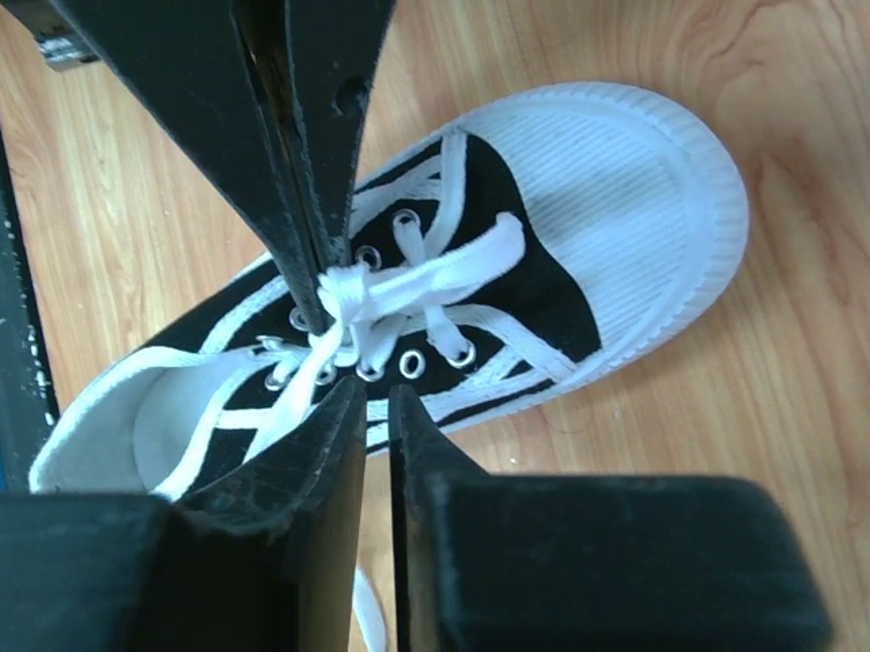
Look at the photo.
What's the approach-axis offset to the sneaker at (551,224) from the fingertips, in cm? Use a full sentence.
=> Measured along the approach axis, the fingertips are short of the sneaker at (551,224) by 4 cm.
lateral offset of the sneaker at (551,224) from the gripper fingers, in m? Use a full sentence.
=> Lining my fingers up with the sneaker at (551,224) takes a sideways move of 0.05 m to the right.
